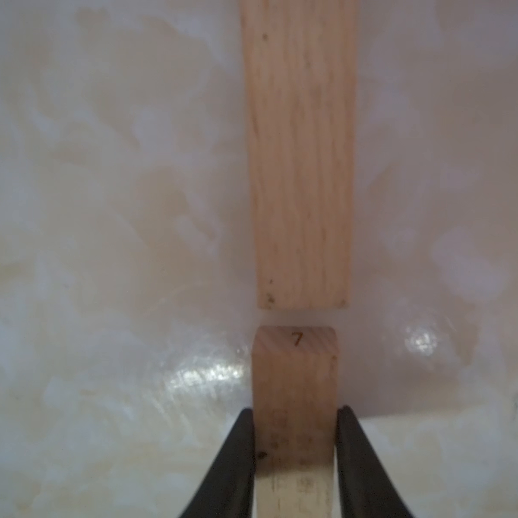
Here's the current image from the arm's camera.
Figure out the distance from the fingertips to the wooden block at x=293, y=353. 0.031 metres
